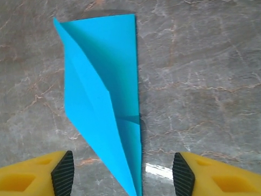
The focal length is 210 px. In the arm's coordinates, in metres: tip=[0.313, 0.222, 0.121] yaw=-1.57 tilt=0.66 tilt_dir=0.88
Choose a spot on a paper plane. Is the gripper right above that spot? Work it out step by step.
Paper plane: at (104, 104)
Where the gripper would land: (186, 116)
Gap right in the image ≈ -0.065 m
Gap up in the image ≈ 0.009 m
Image right, in the arm's axes = (cos(yaw), sin(yaw)) = (cos(-1.57), sin(-1.57)) = (0.001, -1.000)
Image up, in the arm's axes = (-sin(yaw), cos(yaw)) = (1.000, 0.001)
Move = gap right × image right + gap up × image up = -0.065 × (0.001, -1.000) + 0.009 × (1.000, 0.001) = (0.009, 0.065) m
New position = tip + move = (0.313, 0.222) + (0.009, 0.065) = (0.322, 0.287) m
Distance to move = √(0.009² + 0.065²) = 0.066 m
Lined up (within 0.02 m)? 0.066 ≥ 0.02, so no
